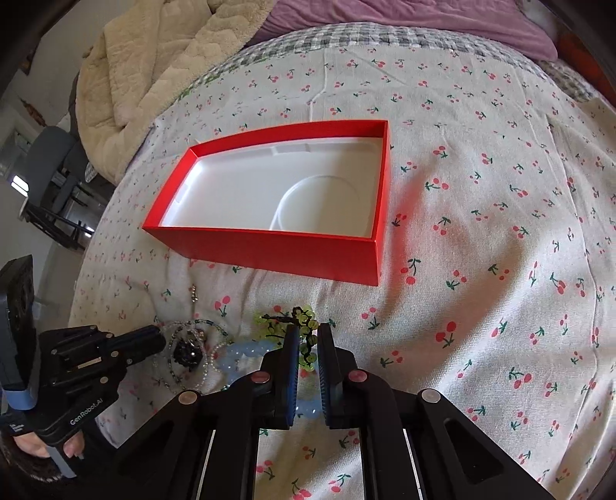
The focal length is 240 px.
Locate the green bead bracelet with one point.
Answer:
(303, 315)

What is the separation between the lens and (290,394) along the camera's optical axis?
0.074m

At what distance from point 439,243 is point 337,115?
17.2 centimetres

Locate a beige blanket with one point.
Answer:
[153, 57]

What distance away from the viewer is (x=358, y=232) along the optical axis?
12.2 cm

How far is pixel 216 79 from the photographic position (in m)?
0.300

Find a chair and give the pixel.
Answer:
(50, 162)

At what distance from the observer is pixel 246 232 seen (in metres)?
0.117

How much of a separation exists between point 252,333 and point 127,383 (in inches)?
6.40

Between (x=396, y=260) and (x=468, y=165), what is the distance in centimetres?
10.9

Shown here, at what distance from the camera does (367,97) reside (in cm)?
19.8

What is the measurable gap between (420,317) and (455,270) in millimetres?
38

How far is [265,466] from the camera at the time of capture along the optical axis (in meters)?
0.117

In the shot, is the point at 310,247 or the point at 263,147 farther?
the point at 263,147

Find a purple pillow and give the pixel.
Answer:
[385,19]

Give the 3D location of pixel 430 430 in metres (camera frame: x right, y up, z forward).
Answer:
(0.036, -0.048, 0.052)

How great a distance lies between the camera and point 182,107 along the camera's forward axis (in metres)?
0.345

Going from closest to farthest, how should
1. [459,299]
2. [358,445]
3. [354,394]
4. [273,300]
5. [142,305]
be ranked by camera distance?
[354,394] < [358,445] < [459,299] < [273,300] < [142,305]

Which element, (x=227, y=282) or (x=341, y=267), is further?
(x=227, y=282)

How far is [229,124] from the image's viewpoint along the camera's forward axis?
253mm

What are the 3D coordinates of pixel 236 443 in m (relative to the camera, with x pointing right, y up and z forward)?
(-0.019, -0.046, 0.049)

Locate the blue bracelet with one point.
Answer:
(246, 353)
